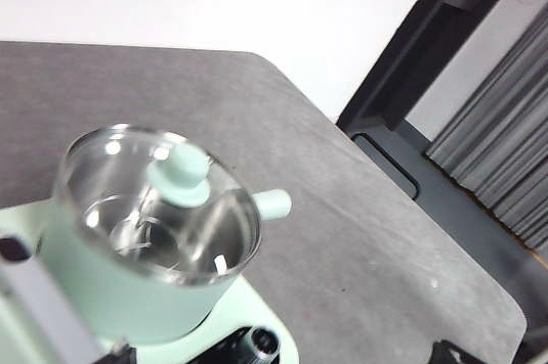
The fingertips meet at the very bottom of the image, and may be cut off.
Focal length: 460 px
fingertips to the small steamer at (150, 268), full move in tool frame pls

You'd move 90 millimeters to the left, 50 millimeters down and 176 millimeters forward.

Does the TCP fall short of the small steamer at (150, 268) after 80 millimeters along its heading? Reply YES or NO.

YES.

